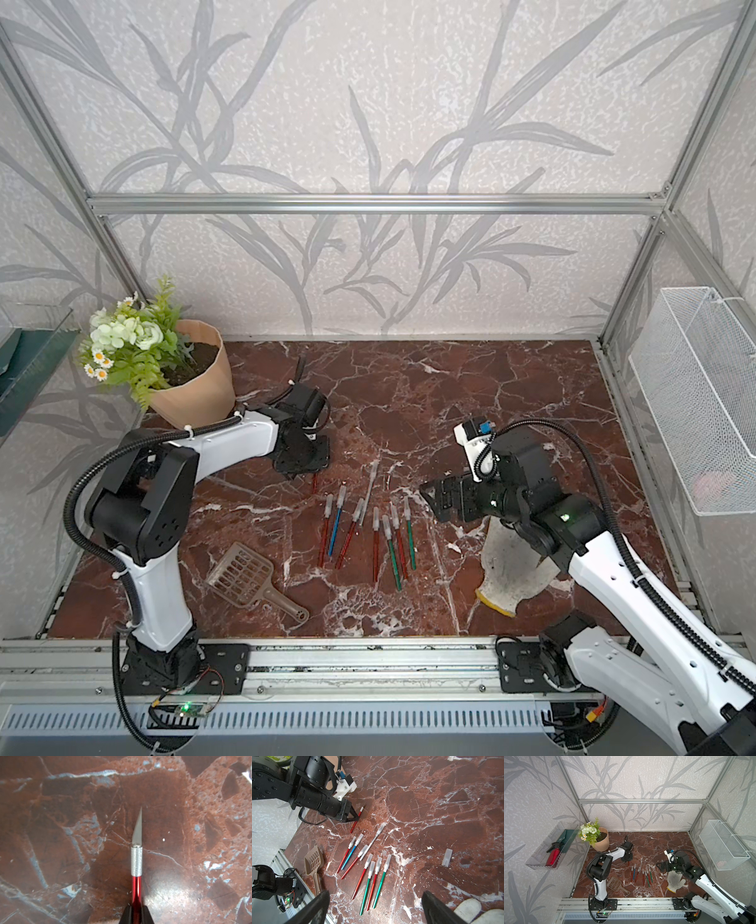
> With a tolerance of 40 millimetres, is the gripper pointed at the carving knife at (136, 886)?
Yep
